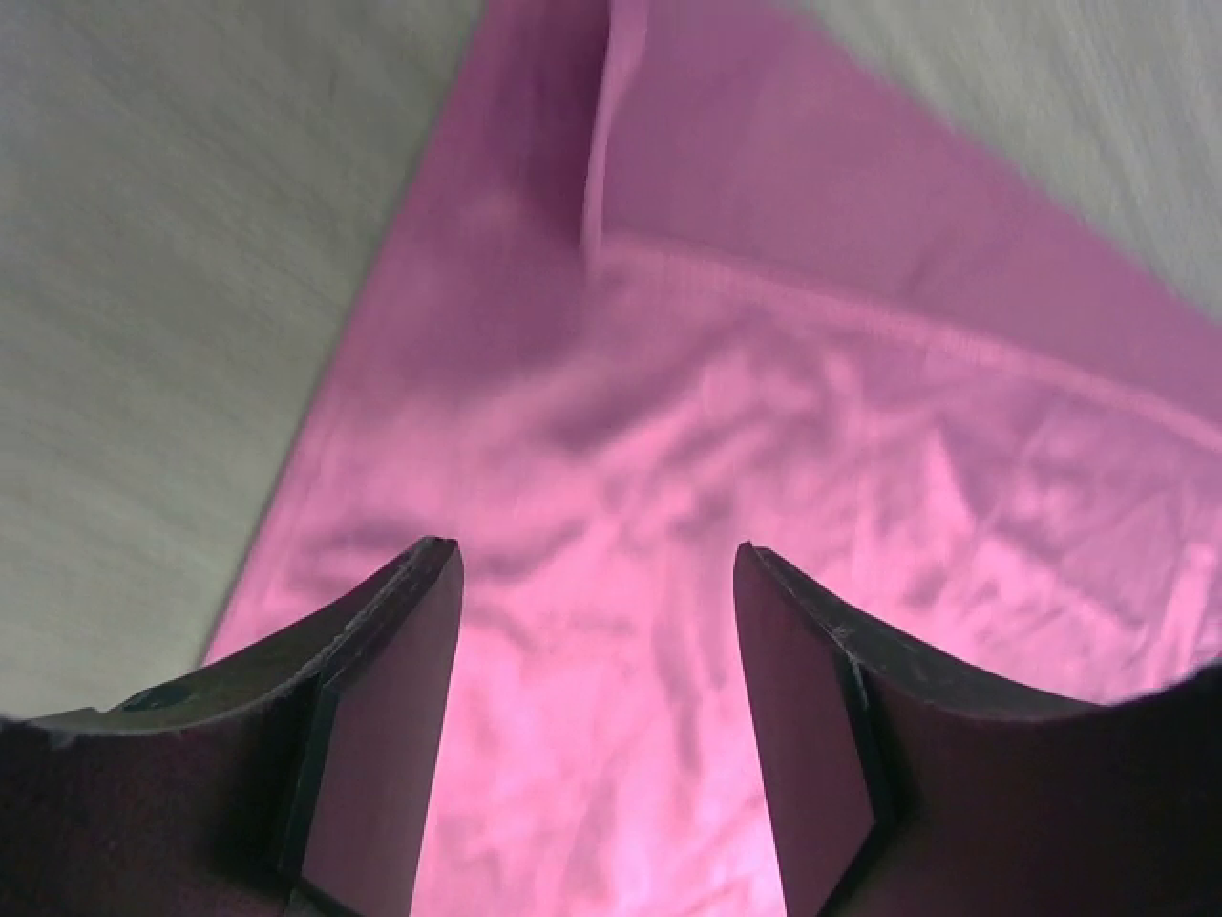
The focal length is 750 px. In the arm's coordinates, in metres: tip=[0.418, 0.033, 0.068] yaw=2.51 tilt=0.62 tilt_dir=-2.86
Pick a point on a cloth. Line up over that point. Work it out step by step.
Cloth: at (697, 300)
Where the gripper would land: (513, 458)
Gap right in the picture ≈ 0.051 m
Gap up in the picture ≈ 0.037 m
Picture right, in the arm's axes = (cos(yaw), sin(yaw)) = (cos(2.51), sin(2.51)) = (-0.807, 0.590)
Picture up, in the arm's axes = (-sin(yaw), cos(yaw)) = (-0.590, -0.807)
Move = gap right * picture right + gap up * picture up = 0.051 * (-0.807, 0.590) + 0.037 * (-0.590, -0.807) = (-0.063, 0.000) m
Target = tip + move = (0.418, 0.033) + (-0.063, 0.000) = (0.355, 0.033) m
Length of the move = sqrt((-0.063)^2 + 0.000^2) = 0.063 m
Lined up to begin with (within 0.02 m)? 0.063 >= 0.02, so no
